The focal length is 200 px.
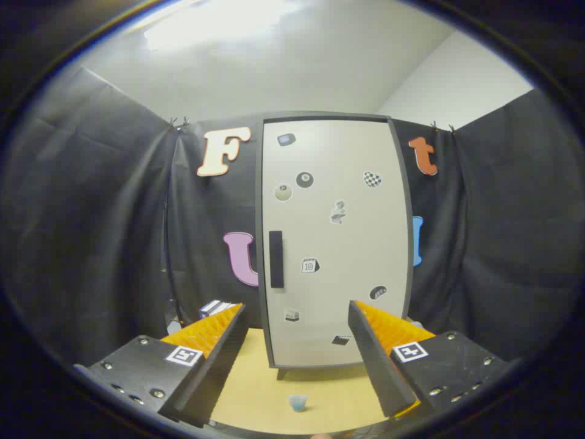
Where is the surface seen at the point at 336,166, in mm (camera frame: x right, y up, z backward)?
(106, 148, -463)

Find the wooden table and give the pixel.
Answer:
(270,390)

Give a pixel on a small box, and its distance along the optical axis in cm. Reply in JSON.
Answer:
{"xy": [217, 306], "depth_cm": 69.5}

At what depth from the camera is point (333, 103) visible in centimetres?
206.8

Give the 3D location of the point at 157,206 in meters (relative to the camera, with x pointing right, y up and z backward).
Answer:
(-0.698, 0.085, -0.863)

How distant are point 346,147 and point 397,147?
0.480ft

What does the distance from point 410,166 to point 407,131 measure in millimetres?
284

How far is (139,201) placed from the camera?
2.510 ft

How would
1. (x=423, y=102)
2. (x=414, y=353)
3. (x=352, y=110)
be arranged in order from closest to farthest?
(x=414, y=353) < (x=423, y=102) < (x=352, y=110)

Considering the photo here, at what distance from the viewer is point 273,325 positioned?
1.426ft

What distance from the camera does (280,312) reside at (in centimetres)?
43.6

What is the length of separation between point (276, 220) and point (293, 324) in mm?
299

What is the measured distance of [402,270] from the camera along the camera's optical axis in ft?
1.375

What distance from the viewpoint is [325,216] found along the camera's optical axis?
0.451m

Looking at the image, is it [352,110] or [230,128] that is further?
[352,110]

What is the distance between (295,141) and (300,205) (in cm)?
19.7

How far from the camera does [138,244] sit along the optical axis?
74.2 centimetres

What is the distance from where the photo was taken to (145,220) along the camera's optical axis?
791 millimetres

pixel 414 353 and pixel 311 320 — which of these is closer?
pixel 414 353
